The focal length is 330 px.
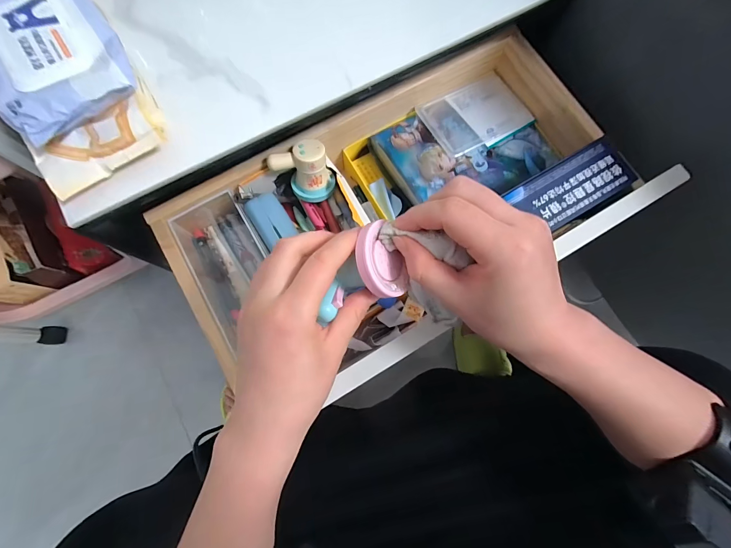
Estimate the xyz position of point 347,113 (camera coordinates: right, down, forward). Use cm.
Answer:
(-2.0, -18.1, 36.9)

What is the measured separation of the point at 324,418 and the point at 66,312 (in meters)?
0.625

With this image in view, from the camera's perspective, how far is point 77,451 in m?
0.654

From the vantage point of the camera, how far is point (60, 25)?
10.46 inches

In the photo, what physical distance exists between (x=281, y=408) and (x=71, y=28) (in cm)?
34.7

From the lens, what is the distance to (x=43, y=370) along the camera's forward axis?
0.695 metres

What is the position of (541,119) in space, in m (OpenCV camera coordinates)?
(0.223, -0.197, 0.414)

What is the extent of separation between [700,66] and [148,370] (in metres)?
0.971

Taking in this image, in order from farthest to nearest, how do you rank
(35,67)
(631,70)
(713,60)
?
(631,70)
(713,60)
(35,67)

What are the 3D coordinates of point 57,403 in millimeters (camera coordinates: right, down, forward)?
(-650, 274, 687)

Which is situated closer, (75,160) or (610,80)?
(75,160)

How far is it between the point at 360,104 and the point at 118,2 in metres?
0.257

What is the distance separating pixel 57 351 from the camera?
69.0 cm

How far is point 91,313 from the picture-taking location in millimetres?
709

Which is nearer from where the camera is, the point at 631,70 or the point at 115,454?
the point at 631,70

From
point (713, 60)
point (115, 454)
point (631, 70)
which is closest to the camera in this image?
point (713, 60)

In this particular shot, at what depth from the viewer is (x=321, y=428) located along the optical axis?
0.470 metres

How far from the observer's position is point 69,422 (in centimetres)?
67.3

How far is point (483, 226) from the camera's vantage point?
0.169 metres

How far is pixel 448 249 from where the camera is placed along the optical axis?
194 millimetres

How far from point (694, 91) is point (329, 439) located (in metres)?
0.569

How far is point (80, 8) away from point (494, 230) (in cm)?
38.3

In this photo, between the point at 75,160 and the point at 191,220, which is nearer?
the point at 75,160
